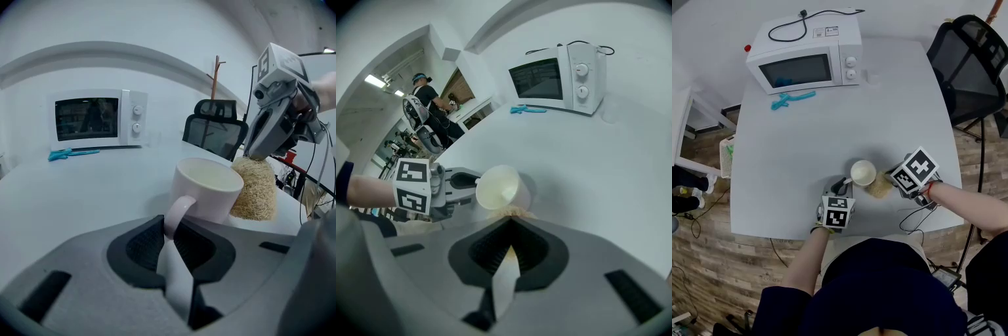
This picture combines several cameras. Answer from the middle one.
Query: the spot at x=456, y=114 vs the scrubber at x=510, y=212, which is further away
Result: spot at x=456, y=114
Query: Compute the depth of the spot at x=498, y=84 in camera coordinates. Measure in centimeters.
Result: 108.3
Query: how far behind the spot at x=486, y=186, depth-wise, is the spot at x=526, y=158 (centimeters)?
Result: 9.2
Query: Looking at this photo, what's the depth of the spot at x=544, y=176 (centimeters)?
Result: 23.0
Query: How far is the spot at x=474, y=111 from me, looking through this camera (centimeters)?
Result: 105.3
